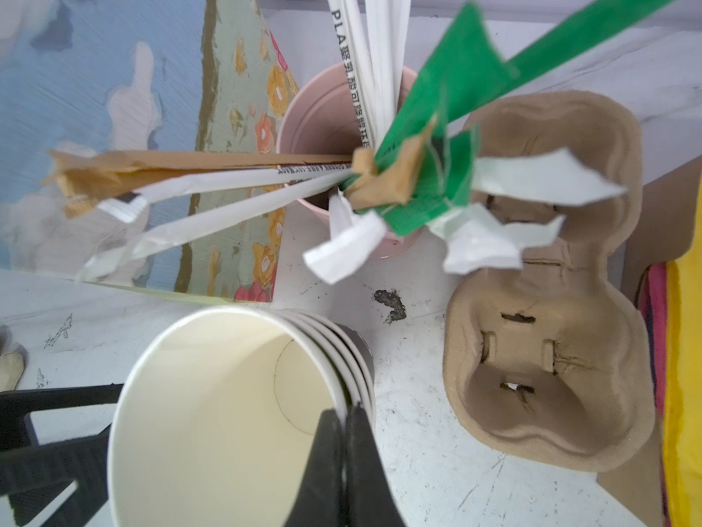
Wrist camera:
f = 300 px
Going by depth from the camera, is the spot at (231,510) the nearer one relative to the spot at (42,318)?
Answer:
yes
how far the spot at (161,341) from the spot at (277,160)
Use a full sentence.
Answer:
The Euclidean distance from the spot at (161,341) to the spot at (277,160) measures 92 mm.
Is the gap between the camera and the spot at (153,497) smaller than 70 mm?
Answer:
no
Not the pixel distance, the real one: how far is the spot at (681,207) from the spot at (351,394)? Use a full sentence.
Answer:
The segment joining the spot at (681,207) and the spot at (351,394) has a length of 229 mm.
